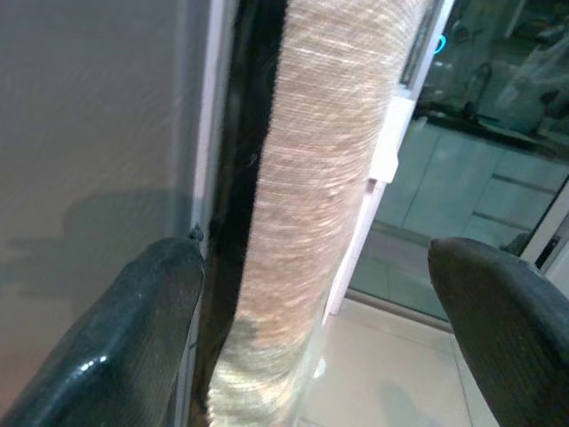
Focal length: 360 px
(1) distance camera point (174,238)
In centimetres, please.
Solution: 9.4 centimetres
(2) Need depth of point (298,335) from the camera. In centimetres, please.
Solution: 13.1 centimetres
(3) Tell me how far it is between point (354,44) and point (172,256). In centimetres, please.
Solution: 6.4 centimetres
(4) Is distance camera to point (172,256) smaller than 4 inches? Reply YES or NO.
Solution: YES
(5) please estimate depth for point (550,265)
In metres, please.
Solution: 1.117 metres
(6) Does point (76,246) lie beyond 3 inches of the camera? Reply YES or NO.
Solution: YES
